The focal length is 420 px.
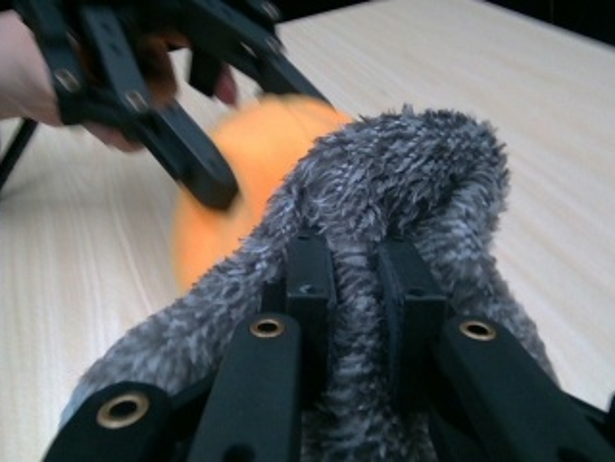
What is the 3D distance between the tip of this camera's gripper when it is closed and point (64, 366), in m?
0.185

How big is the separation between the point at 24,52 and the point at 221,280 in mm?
192

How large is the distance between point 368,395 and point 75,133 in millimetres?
403

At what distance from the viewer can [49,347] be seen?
22.8cm

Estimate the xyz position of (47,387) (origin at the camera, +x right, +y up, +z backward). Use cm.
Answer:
(-13.3, -8.0, -21.1)

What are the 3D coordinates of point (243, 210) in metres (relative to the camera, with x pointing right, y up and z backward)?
(-0.021, 0.006, -0.134)

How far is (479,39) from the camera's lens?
0.480 meters

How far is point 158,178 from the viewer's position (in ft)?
1.087

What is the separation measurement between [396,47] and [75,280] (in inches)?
16.04

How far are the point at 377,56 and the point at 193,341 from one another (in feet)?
1.475

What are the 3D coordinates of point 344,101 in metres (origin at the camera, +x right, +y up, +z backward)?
(0.036, 0.124, -0.398)

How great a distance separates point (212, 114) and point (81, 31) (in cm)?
23.1

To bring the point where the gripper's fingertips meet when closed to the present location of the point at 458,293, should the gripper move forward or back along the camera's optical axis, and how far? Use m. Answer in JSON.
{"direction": "back", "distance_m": 0.025}

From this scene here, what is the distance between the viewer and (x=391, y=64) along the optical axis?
447 millimetres

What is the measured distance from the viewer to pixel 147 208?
306mm

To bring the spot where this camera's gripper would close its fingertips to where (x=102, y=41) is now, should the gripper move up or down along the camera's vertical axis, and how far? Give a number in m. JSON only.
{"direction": "up", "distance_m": 0.076}

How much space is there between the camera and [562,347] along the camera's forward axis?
0.691 ft

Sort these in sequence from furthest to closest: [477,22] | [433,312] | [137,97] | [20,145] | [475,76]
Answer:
[477,22], [475,76], [20,145], [137,97], [433,312]

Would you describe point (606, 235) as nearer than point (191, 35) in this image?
No

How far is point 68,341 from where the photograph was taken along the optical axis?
0.754 feet

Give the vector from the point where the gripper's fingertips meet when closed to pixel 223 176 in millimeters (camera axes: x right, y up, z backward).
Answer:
(-35, 24, -23)

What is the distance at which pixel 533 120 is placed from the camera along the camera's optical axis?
356mm

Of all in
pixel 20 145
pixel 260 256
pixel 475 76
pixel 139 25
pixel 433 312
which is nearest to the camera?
pixel 433 312

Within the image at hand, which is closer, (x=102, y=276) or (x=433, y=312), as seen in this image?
(x=433, y=312)

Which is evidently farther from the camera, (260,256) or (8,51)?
(8,51)

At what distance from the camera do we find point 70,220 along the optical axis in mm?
301

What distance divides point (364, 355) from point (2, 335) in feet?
0.801
